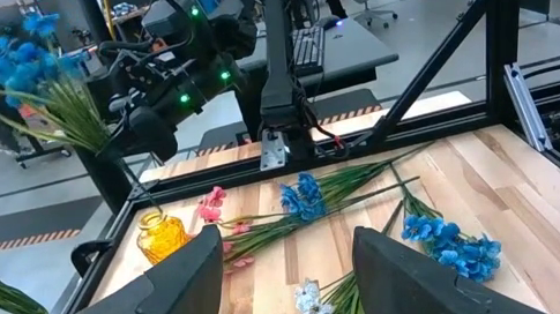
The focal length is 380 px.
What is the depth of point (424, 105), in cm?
78.7
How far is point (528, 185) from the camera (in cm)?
51.6
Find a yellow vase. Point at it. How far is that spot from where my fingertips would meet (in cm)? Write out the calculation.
Where the fingertips would meet: at (289, 242), depth: about 11.0 cm
Yellow vase: at (163, 237), depth: about 54.3 cm
Forward = object depth - fingertip depth = 54.3 - 11.0 = 43.3 cm
Right of the fingertips: about -14.3 cm
Down from the fingertips: about 6.9 cm
Distance = sqrt(forward^2 + right^2 + down^2) = sqrt(43.3^2 + (-14.3)^2 + 6.9^2) = 46.1 cm
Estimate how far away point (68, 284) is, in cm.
214.5
